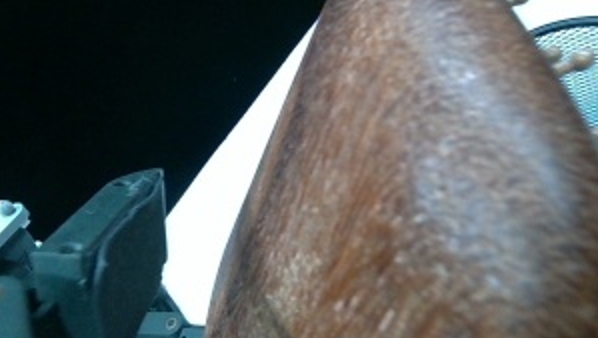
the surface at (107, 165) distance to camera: 46.6 inches
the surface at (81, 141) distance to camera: 44.5 inches
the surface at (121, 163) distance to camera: 47.5 inches
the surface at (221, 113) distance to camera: 53.2 inches
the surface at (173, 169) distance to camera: 50.8 inches
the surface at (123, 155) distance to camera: 47.4 inches
